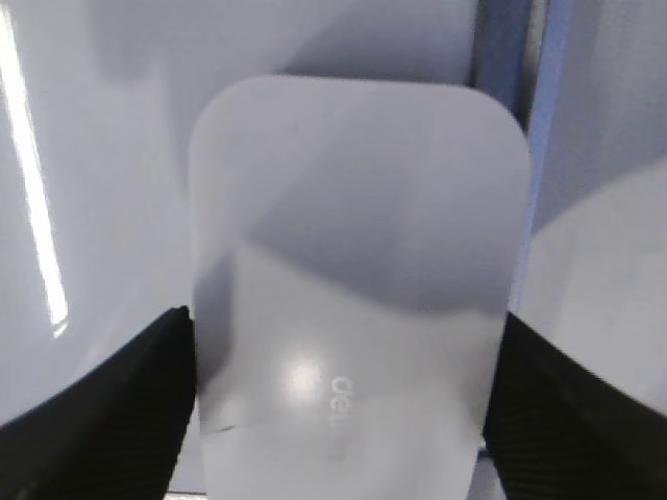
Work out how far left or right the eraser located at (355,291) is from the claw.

5 mm to the right, more or less.

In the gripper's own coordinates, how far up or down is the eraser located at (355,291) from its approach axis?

Approximately 22 mm up.

